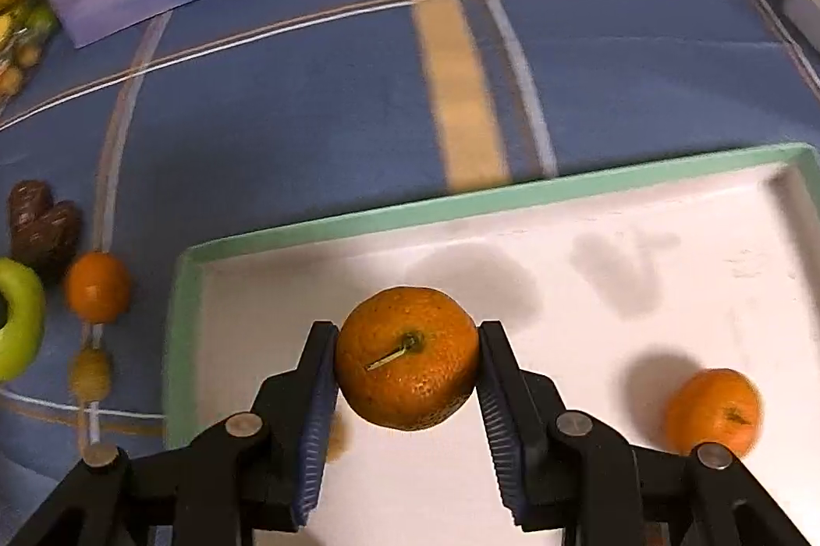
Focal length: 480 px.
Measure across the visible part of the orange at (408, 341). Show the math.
Actual size ≈ 3.3 cm
Opposite edges: (397, 430), (416, 286)
Apparent size = sqrt((416 - 397)^2 + (430 - 286)^2) = 145 px
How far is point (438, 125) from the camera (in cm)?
22.3
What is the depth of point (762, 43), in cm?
22.3
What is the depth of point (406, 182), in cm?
21.4
